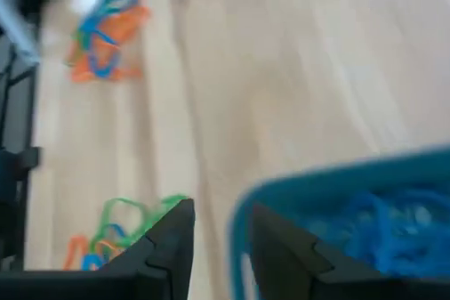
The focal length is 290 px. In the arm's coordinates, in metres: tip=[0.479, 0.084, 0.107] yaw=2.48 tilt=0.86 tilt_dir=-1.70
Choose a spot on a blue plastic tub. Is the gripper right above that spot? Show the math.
Blue plastic tub: pixel (316, 191)
Where the gripper would land: (290, 235)
Offset right in the picture ≈ 0.024 m
Offset up in the picture ≈ 0.019 m
Picture right, in the arm's axes = (cos(yaw), sin(yaw)) = (cos(2.48), sin(2.48)) = (-0.789, 0.614)
Picture up, in the arm's axes = (-sin(yaw), cos(yaw)) = (-0.614, -0.789)
Move = offset right × picture right + offset up × picture up = 0.024 × (-0.789, 0.614) + 0.019 × (-0.614, -0.789) = (-0.031, 0.000) m
Goal = tip + move = (0.479, 0.084) + (-0.031, 0.000) = (0.448, 0.084) m
Distance to move = √((-0.031)² + 0.000²) = 0.031 m
Lined up (within 0.02 m)? 0.031 ≥ 0.02, so no
